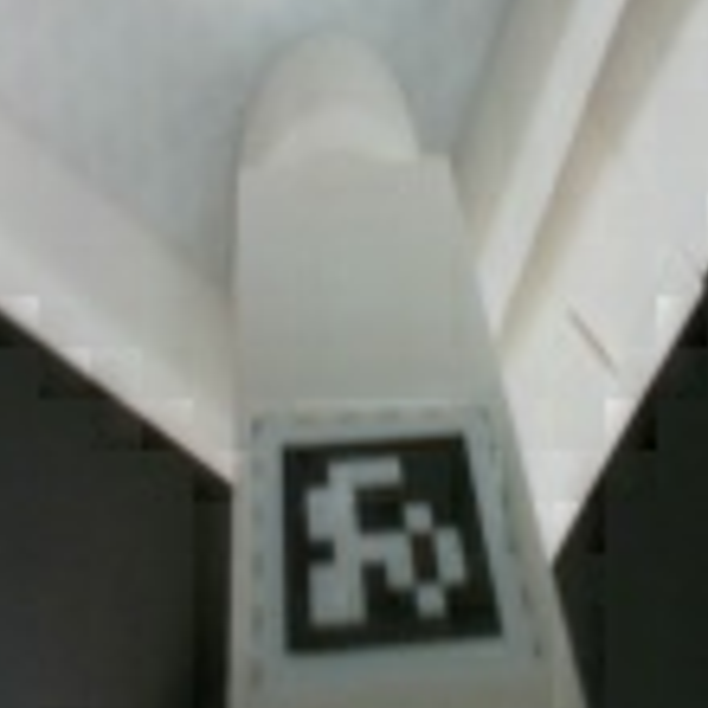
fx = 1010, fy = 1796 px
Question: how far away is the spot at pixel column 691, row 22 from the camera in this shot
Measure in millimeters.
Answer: 152 millimeters

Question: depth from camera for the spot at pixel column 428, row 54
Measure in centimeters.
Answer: 17.8 centimeters

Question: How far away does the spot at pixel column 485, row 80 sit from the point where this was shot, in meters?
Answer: 0.179 meters

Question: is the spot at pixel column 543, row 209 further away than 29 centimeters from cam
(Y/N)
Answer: N

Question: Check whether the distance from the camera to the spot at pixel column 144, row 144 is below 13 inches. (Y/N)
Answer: Y

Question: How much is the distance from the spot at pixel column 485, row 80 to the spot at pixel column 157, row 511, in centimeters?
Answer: 7.9 centimeters

